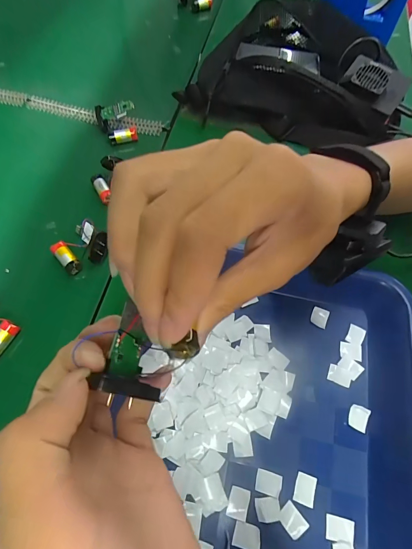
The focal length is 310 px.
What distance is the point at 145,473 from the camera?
14.4cm

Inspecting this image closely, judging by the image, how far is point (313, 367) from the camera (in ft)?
0.92

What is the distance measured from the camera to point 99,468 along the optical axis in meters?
0.13

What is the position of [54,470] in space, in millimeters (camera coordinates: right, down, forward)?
(-44, 57, 90)

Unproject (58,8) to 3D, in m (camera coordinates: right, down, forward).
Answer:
(-0.293, -0.528, 0.616)

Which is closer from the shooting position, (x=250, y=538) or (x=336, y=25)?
(x=250, y=538)

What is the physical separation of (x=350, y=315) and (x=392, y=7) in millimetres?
527

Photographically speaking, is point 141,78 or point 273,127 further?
point 141,78

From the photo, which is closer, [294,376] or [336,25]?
[294,376]

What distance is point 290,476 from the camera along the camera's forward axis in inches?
9.57

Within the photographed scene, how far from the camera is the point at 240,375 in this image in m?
0.27

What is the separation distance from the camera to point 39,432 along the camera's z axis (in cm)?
9.4

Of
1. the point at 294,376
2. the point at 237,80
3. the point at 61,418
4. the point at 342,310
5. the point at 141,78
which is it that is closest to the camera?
the point at 61,418

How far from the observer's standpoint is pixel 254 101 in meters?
0.41

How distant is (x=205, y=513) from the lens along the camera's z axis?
23.0cm

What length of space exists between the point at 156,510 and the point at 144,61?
3.271 ft

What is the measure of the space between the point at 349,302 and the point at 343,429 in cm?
11.4

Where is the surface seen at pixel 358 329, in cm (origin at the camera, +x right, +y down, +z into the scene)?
(14.7, 5.3, 30.0)

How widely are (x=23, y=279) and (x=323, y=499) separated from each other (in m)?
0.33

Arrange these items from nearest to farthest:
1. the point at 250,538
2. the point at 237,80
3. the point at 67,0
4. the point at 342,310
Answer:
the point at 250,538
the point at 342,310
the point at 237,80
the point at 67,0

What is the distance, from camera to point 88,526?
84mm

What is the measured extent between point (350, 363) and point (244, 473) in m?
0.13

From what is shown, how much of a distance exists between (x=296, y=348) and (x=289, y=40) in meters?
0.49
